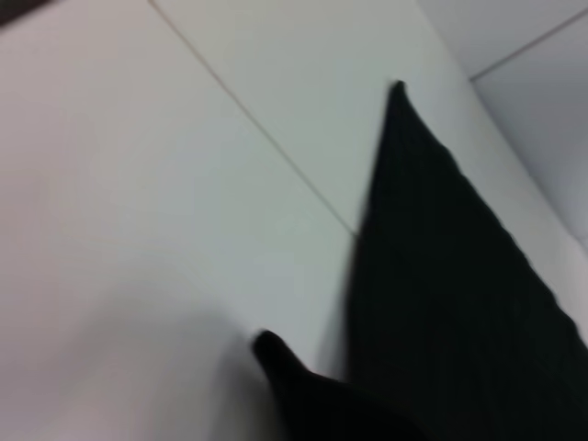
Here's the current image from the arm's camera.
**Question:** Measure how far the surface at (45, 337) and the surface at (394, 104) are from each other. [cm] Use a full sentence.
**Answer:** The segment joining the surface at (45, 337) and the surface at (394, 104) has a length of 44.5 centimeters.

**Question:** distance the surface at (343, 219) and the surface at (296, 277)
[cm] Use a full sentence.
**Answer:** The segment joining the surface at (343, 219) and the surface at (296, 277) has a length of 8.4 centimeters.

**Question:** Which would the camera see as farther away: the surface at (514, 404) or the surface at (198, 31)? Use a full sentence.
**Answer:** For the surface at (514, 404) versus the surface at (198, 31), the deeper object is the surface at (514, 404).

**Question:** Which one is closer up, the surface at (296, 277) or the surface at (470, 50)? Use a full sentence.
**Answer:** Comparing the surface at (296, 277) with the surface at (470, 50), the nearer to the camera is the surface at (296, 277).

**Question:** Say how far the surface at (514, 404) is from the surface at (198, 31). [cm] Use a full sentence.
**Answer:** The segment joining the surface at (514, 404) and the surface at (198, 31) has a length of 39.7 centimeters.

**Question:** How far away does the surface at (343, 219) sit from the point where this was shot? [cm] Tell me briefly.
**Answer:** The depth of the surface at (343, 219) is 39.5 centimeters.

